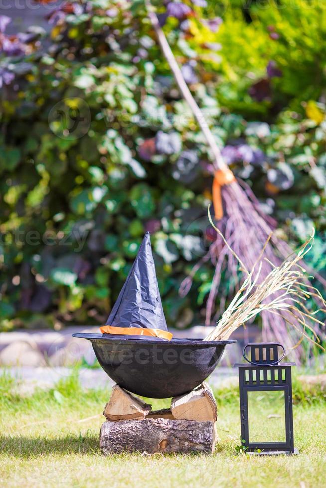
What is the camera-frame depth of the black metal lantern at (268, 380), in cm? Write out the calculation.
Opposite edges: (263, 343), (265, 453)
Physical span across the line of sight ≈ 25.3 cm
Apparent span = √((265 − 263)² + (453 − 343)²) = 110 px
Focal length ≈ 1300 px
Depth = focal length × physical span ÷ apparent span = 1300 × 25.3 ÷ 110 = 299.0 cm
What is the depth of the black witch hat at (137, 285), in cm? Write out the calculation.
Opposite edges: (146, 233), (138, 328)
Physical span across the line of sight ≈ 22.1 cm
Apparent span = √((146 − 138)² + (328 − 233)²) = 95 px
Depth = focal length × physical span ÷ apparent span = 1300 × 22.1 ÷ 95 = 302.4 cm
